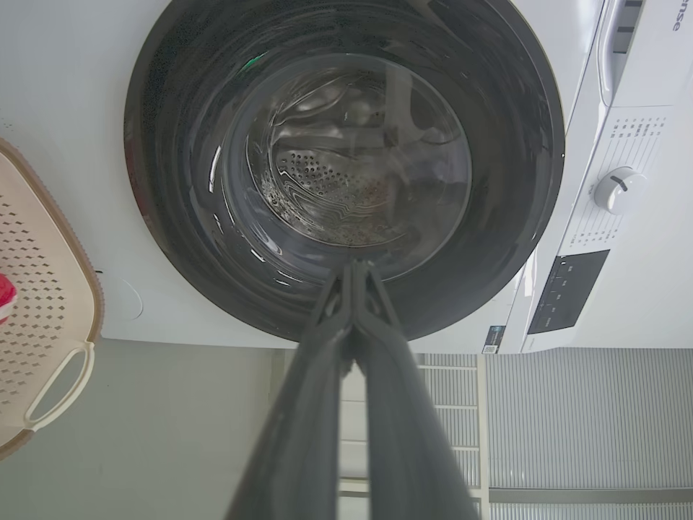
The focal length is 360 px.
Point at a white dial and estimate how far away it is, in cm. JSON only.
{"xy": [623, 185], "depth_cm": 42.3}
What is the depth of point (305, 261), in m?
0.545
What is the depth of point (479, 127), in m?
0.385
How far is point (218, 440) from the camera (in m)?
1.180
